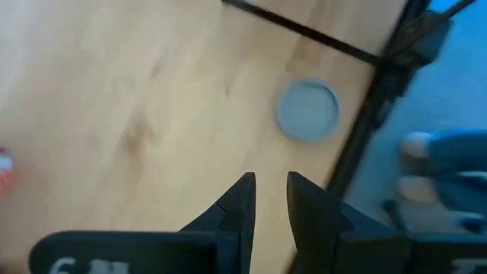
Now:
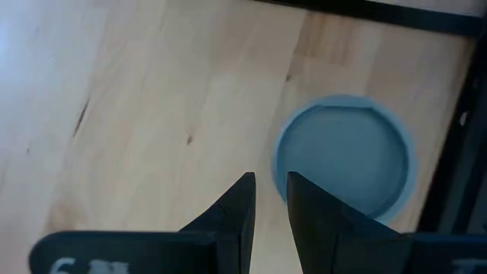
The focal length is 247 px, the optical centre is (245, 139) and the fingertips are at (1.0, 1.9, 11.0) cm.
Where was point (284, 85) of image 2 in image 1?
[284, 72]
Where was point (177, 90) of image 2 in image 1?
[221, 64]
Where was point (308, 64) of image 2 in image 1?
[297, 63]
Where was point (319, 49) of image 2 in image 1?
[304, 56]
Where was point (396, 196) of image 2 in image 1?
[329, 126]
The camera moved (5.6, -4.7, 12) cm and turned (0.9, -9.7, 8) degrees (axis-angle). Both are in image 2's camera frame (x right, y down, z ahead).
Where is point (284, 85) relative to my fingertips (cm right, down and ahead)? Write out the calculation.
Match in image 1: (284, 72)
Lens distortion: small
With the camera's turn undone = (284, 72) rotated by (-0.9, 9.7, -8) degrees = (318, 66)
Shift in x = 318 - 284 = 34 px
Pixels from centre = 318 - 245 = 73 px
Depth = (focal length * move right - pixels from centre * move ahead) / shift = (247 * 5.6 - 73 * 12) / 34 = (1383.2 - 876) / 34 = 507.2 / 34 = 14.9 cm
Right of the camera = (x - centre x) * depth / focal length = (284 - 245) * 14.9 / 247 = 2.4 cm
Down from the camera = (y - centre y) * depth / focal length = (85 - 139) * 14.9 / 247 = -3.3 cm
Offset = (right, down, depth) - fingertips = (2.4, -3.3, 14.9) - (1.0, 1.9, 11.0) = (1.4, -5.2, 3.9) cm
Between the fingers? no
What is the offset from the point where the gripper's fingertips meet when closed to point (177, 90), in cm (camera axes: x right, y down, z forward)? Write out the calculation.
Match in image 1: (221, 64)
Lens distortion: small
With the camera's turn undone = (221, 64) rotated by (-0.9, 9.7, -8) degrees = (253, 70)
Shift in x = 253 - 177 = 76 px
Pixels from centre = 253 - 245 = 8 px
Depth = (focal length * move right - pixels from centre * move ahead) / shift = (247 * 5.6 - 8 * 12) / 76 = (1383.2 - 96) / 76 = 1287.2 / 76 = 16.9 cm
Right of the camera = (x - centre x) * depth / focal length = (177 - 245) * 16.9 / 247 = -4.7 cm
Down from the camera = (y - centre y) * depth / focal length = (90 - 139) * 16.9 / 247 = -3.4 cm
Offset = (right, down, depth) - fingertips = (-4.7, -3.4, 16.9) - (1.0, 1.9, 11.0) = (-5.7, -5.3, 5.9) cm
Between the fingers? no
